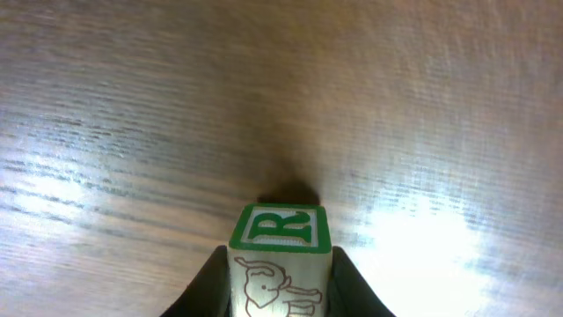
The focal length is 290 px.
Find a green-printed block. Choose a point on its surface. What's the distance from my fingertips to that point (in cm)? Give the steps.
Where the fingertips would meet: at (278, 262), depth ≈ 9.5 cm
Green-printed block: at (278, 228), depth ≈ 8.9 cm
Forward = object depth - fingertip depth = 8.9 - 9.5 = -0.6 cm
Right of the fingertips ≈ 0.0 cm
Down from the fingertips ≈ -1.3 cm
Distance = sqrt(forward^2 + right^2 + down^2) = sqrt((-0.6)^2 + 0.0^2 + (-1.3)^2) = 1.4 cm
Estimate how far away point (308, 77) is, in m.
0.091
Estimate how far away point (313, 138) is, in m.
0.099
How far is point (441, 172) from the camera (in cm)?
10.0
